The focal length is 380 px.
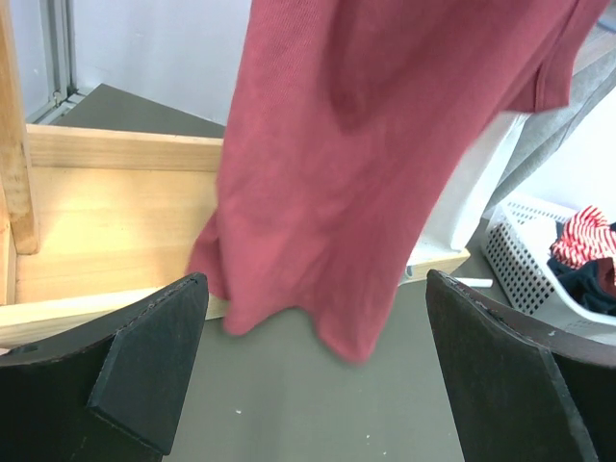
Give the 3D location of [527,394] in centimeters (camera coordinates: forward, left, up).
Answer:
(7.7, -4.4, -3.3)

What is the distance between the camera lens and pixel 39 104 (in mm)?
566

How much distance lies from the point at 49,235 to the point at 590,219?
2.798 ft

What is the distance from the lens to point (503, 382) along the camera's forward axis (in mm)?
86

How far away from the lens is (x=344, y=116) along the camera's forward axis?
0.309 meters

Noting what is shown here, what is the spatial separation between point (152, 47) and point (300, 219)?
1.412 feet

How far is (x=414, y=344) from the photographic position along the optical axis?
0.471 m

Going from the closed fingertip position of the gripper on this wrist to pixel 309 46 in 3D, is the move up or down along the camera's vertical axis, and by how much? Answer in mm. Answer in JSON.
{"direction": "up", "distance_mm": 143}

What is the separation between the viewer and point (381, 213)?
327 mm

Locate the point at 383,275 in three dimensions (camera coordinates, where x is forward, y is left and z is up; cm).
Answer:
(33.9, -6.4, -4.0)

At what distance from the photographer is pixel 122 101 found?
60.3 cm

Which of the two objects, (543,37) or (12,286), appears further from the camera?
(12,286)

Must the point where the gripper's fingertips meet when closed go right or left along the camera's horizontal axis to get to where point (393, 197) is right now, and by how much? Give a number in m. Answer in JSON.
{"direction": "right", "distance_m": 0.066}

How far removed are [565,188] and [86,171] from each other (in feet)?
2.670

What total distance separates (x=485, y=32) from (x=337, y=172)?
15.3 cm

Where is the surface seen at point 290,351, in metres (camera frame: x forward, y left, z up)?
(0.399, 0.024, -0.128)

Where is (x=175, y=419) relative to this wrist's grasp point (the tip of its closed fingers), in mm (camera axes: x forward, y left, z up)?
(-32, 44, -40)

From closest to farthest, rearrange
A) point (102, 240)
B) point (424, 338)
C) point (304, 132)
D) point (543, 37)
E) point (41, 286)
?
point (543, 37), point (304, 132), point (41, 286), point (102, 240), point (424, 338)

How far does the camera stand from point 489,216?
0.735 metres

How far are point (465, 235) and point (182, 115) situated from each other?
49.5 centimetres

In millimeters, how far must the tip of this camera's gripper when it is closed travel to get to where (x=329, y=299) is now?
259

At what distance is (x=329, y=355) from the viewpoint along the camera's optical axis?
414 mm

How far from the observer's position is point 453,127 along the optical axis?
0.863 feet

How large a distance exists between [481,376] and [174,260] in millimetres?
369

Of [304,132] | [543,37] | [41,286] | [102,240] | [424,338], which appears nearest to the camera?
[543,37]

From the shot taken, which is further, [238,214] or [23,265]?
[23,265]

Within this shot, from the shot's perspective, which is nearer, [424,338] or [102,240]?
[102,240]
